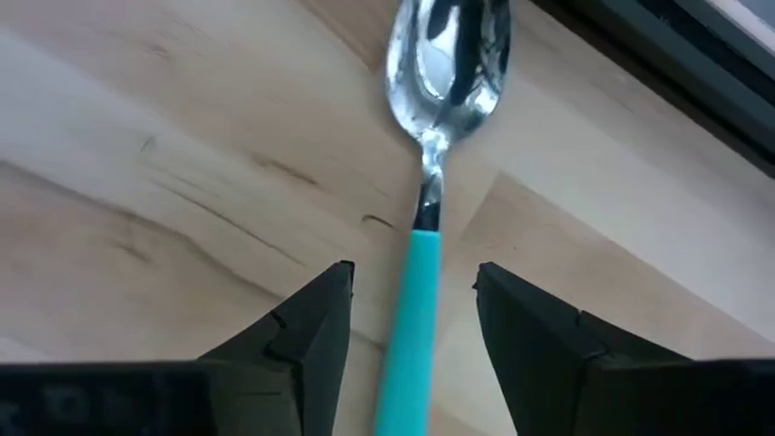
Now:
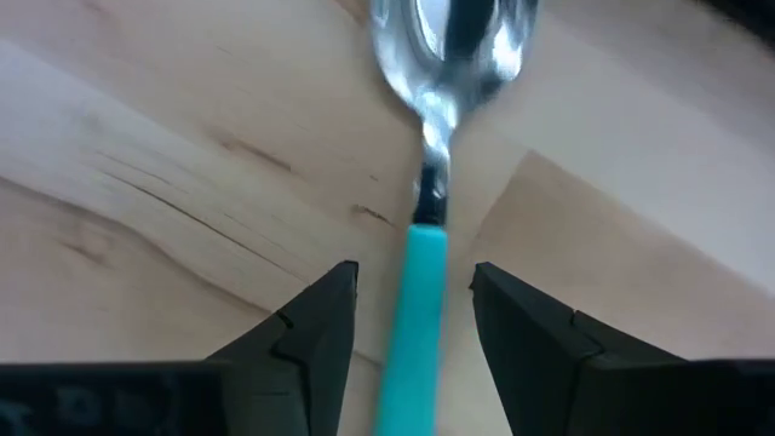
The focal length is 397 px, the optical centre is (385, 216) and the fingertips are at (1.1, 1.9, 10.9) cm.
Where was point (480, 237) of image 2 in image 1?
[463, 240]
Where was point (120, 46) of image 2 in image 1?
[178, 80]
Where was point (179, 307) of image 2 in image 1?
[213, 298]
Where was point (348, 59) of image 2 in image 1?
[363, 99]
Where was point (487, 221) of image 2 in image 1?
[469, 227]
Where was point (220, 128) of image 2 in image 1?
[257, 150]
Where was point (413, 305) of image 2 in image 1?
[412, 294]
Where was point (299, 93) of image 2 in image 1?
[322, 124]
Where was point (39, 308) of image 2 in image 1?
[87, 301]
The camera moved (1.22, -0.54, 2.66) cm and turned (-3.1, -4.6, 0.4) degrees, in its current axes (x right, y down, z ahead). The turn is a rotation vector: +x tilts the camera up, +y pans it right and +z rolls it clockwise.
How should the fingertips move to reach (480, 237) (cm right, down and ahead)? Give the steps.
Same point in image 1: (463, 240)
Lens distortion: small
With the camera's turn undone = (463, 240) rotated by (3.1, 4.6, -0.4) degrees = (497, 218)
Shift in y = 218 − 237 = -19 px
Pixels from centre = 218 − 216 = 2 px
Depth = (focal length × move down − pixels from centre × move ahead) / shift = (397 × (-0.54) − 2 × 2.66) / (-19) = (-214.38 − 5.32) / (-19) = -219.7 / (-19) = 11.6 cm
Right of the camera = (x − centre x) × depth / focal length = (480 − 385) × 11.6 / 397 = 2.8 cm
Down from the camera = (y − centre y) × depth / focal length = (237 − 216) × 11.6 / 397 = 0.6 cm
From the fingertips = (right, down, depth) − fingertips = (2.8, 0.6, 11.6) − (1.1, 1.9, 10.9) = (1.7, -1.3, 0.7) cm
Between the fingers? maybe
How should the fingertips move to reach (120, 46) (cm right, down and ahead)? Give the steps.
Same point in image 1: (178, 80)
Lens distortion: small
With the camera's turn undone = (178, 80) rotated by (3.1, 4.6, -0.4) degrees = (212, 63)
Shift in x = 212 − 120 = 92 px
Pixels from centre = 212 − 385 = -173 px
Depth = (focal length × move right − pixels from centre × move ahead) / shift = (397 × 1.22 − (-173) × 2.66) / 92 = (484.34 − (-460.18)) / 92 = 944.52 / 92 = 10.3 cm
Right of the camera ≈ -7.0 cm
Down from the camera ≈ -4.5 cm
From the fingertips = (right, down, depth) − fingertips = (-7.0, -4.5, 10.3) − (1.1, 1.9, 10.9) = (-8.1, -6.4, -0.6) cm
Between the fingers? no
